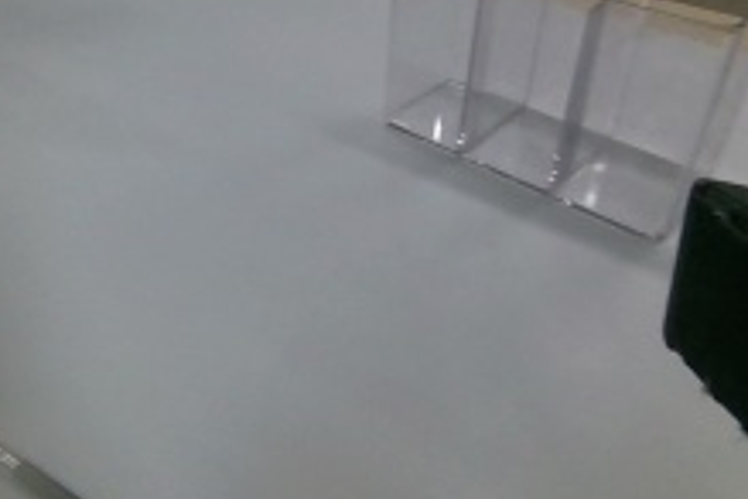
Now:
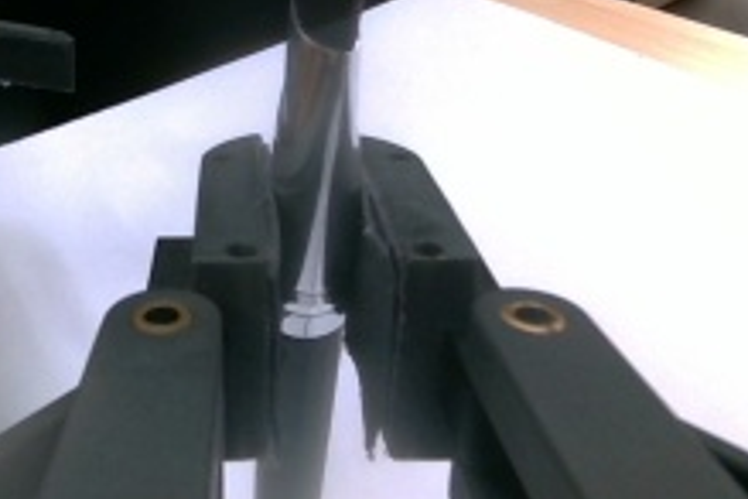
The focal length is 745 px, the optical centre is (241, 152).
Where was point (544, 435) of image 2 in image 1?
on the gripper
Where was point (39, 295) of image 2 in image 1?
out of view
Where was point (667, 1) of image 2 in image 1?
out of view
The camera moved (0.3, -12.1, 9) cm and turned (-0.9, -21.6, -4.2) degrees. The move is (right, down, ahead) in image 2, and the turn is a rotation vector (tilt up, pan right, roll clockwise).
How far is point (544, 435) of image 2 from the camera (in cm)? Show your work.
Same point in image 1: it moves with the camera, so can't triangulate
Depth by eye: about 5.3 cm
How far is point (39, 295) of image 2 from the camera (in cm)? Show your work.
Same point in image 1: out of view, so can't triangulate
Depth by eye: about 36.8 cm
